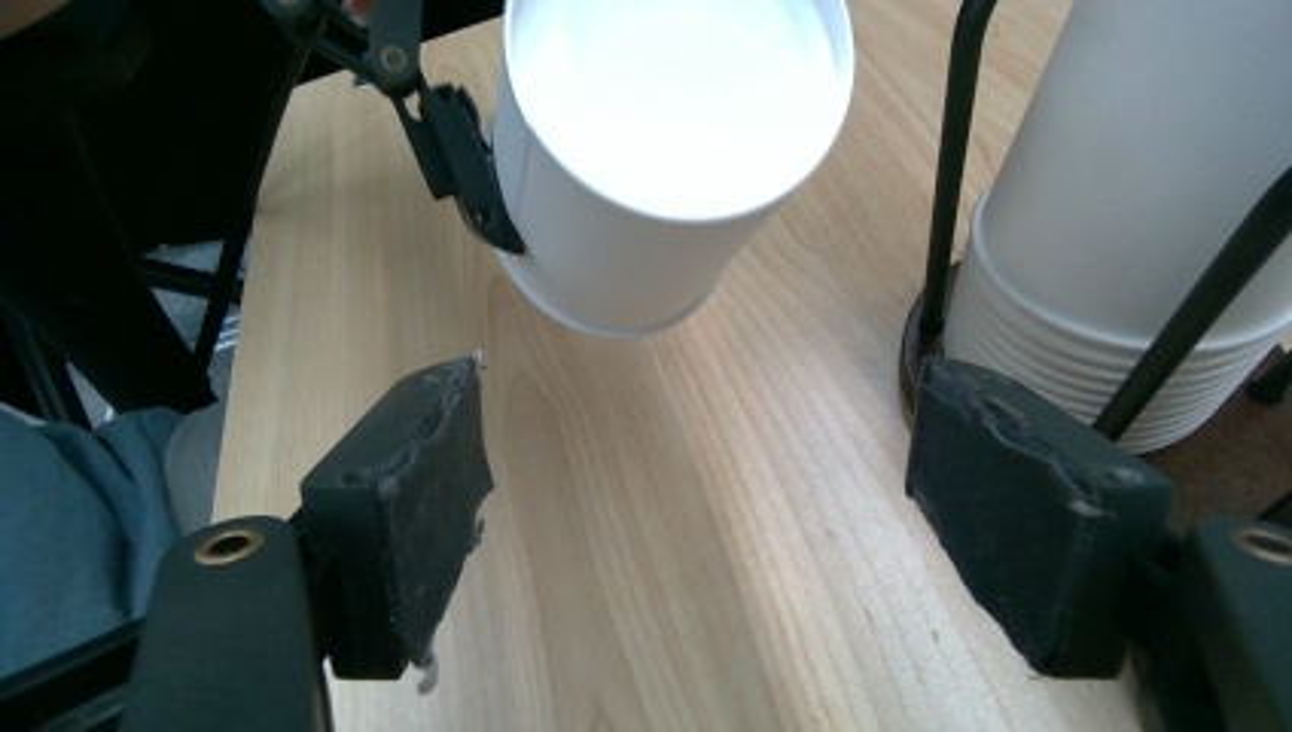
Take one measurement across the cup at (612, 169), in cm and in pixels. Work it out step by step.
Actual size ~ 6.6 cm
Opposite edges: (498, 169), (815, 169)
Size in pixels = 815 - 498 = 317 px
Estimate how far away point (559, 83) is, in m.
0.118
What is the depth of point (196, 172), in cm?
114.7
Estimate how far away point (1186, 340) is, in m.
0.129
